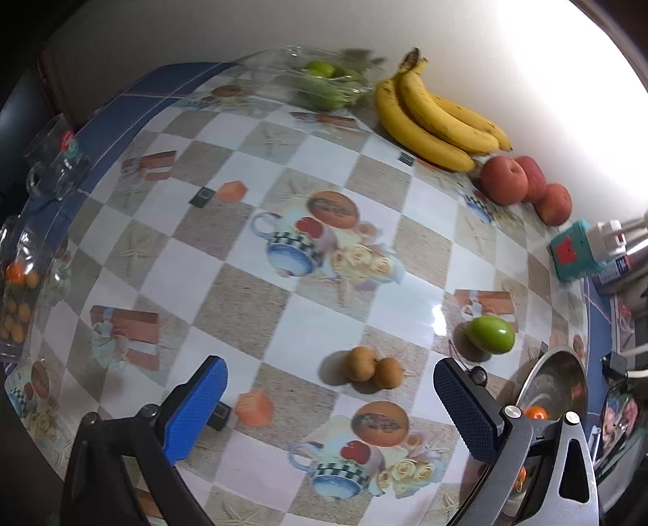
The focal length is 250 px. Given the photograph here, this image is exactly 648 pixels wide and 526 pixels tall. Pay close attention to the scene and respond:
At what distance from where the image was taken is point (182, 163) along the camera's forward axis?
22.7cm

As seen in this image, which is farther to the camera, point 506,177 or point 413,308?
point 506,177

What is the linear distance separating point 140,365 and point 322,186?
24.4 centimetres

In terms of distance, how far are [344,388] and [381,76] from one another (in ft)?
1.353

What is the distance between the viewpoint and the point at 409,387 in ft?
0.637

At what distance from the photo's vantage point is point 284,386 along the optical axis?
180 millimetres

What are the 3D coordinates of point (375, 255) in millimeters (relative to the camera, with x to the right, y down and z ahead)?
(44, -27, 226)

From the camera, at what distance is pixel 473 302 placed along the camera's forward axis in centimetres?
22.9

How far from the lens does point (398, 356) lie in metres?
0.201

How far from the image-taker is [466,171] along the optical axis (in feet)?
0.971

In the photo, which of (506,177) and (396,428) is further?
(506,177)

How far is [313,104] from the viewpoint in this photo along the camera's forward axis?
0.924 feet

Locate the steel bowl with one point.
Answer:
(539,376)

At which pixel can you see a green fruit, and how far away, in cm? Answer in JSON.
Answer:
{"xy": [490, 335], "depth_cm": 19.1}

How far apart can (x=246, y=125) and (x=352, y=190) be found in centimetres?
16.4

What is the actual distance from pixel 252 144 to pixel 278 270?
0.534 feet

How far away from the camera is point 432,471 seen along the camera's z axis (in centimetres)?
17.0

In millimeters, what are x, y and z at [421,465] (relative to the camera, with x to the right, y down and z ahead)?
(85, 165, 171)
